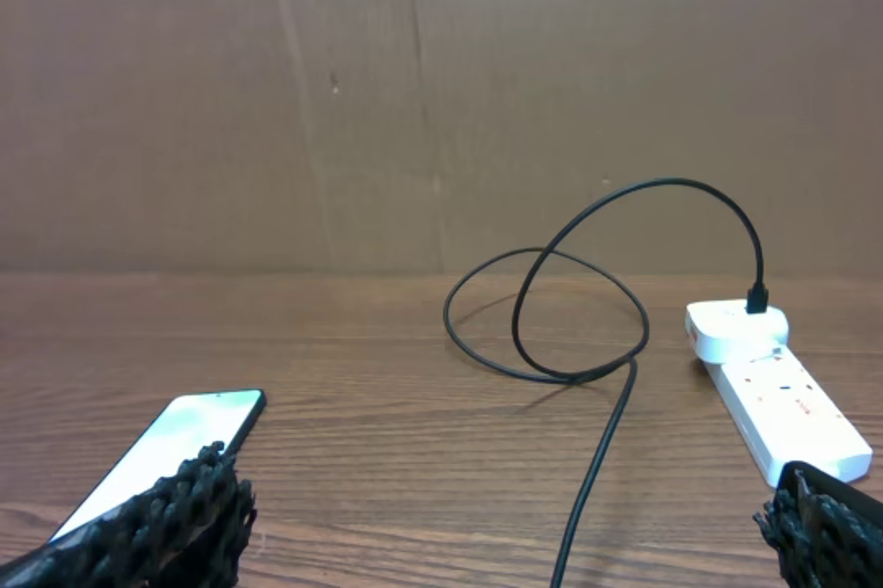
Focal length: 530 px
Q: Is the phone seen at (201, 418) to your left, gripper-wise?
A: Yes.
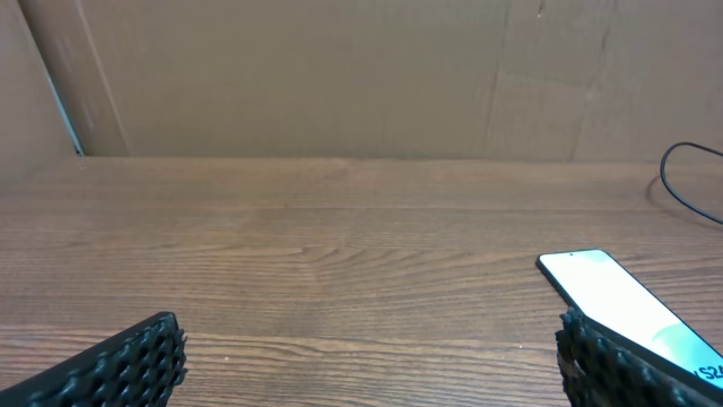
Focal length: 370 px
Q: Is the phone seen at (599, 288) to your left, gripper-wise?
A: No.
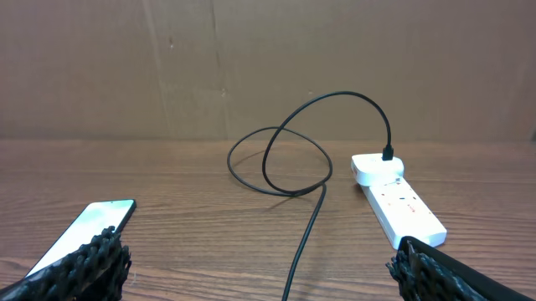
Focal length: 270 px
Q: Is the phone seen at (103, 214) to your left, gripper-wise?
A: Yes.
